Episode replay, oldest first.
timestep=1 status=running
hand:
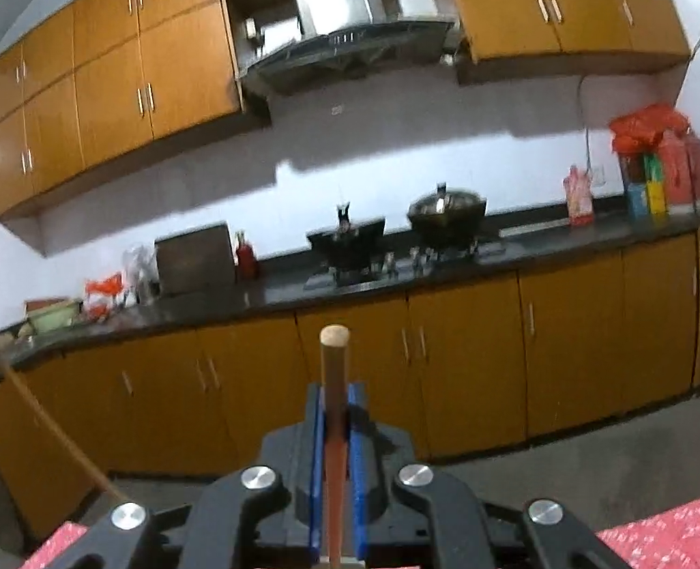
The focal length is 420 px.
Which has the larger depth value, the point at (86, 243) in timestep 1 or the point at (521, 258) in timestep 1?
the point at (86, 243) in timestep 1
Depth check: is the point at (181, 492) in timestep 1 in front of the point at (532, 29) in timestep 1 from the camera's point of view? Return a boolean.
false
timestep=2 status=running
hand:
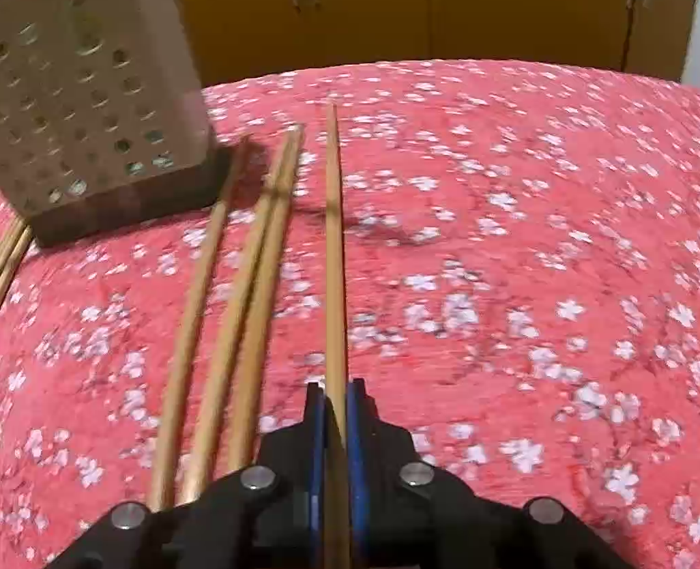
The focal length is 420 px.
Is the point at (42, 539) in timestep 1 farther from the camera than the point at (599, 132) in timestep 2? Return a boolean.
true
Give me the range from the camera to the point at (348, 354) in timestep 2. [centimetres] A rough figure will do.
14 cm
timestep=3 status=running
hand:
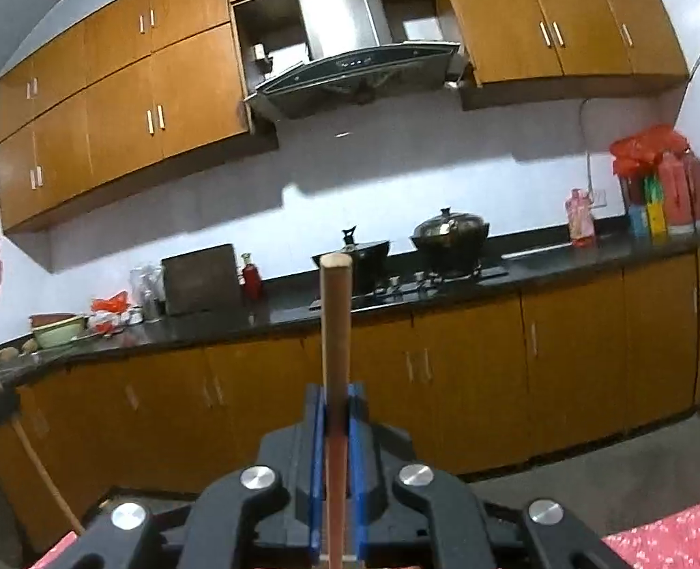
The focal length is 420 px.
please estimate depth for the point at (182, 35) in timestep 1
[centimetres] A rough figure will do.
142 cm
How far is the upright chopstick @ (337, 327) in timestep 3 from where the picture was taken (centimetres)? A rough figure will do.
9 cm
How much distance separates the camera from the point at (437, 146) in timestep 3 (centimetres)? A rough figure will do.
182 cm
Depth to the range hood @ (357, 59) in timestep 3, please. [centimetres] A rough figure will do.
138 cm
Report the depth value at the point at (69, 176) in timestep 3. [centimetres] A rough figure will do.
165 cm
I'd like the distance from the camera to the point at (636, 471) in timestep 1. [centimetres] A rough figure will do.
109 cm
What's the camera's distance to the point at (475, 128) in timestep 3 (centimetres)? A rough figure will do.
178 cm
